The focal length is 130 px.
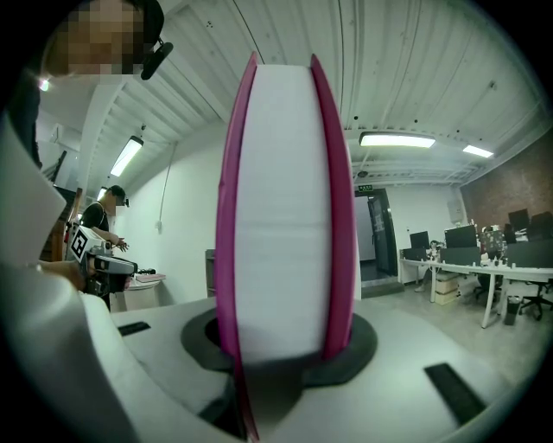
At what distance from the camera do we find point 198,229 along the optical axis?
1.098 m

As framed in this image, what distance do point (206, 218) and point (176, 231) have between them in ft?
1.498

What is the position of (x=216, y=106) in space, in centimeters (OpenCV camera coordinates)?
(-62.3, -118.1, 99.3)

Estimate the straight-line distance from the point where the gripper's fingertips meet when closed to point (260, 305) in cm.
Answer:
5.5

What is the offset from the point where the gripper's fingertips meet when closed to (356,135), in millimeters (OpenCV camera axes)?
(1141, -1319, 1403)

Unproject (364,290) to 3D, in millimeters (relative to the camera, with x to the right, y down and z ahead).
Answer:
(2139, 1664, 2682)

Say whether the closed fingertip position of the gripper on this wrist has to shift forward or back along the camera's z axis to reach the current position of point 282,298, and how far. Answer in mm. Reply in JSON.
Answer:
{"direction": "back", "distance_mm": 52}

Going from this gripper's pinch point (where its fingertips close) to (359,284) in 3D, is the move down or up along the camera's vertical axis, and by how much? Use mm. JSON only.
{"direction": "down", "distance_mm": 301}

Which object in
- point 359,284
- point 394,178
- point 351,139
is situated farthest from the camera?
point 394,178

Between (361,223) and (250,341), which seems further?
(361,223)

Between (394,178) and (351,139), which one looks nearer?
(351,139)

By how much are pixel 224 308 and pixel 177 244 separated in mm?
1509

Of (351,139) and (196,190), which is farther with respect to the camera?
(351,139)

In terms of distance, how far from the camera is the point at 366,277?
2.964 m

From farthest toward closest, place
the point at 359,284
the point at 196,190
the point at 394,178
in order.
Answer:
the point at 394,178, the point at 196,190, the point at 359,284

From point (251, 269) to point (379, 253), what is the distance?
13.693ft

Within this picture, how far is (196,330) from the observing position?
0.045 metres

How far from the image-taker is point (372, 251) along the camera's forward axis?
313.8cm

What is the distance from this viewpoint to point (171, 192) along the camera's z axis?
132.1 cm

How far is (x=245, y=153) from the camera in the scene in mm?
61

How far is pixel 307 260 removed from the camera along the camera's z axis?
0.056 meters

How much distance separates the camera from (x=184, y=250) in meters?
1.113

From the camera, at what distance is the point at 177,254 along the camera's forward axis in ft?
3.718

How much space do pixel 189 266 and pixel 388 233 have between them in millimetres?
4091

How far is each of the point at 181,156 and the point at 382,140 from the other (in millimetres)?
2577

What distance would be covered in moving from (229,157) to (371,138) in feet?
6.046

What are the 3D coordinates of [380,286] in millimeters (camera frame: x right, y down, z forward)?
(2568, 1592, 2575)
